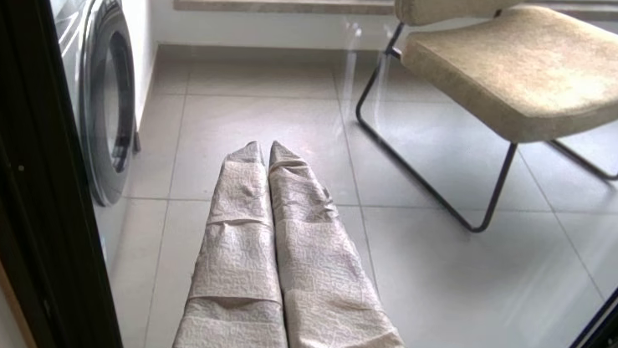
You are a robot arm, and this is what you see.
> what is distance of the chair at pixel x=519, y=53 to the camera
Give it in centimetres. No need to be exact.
Looks like 153 cm.
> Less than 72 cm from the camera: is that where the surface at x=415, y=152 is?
nope
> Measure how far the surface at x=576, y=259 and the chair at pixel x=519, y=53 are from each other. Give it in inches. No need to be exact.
Around 22 in, point to point.
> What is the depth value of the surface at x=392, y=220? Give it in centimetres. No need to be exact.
Looks like 154 cm.
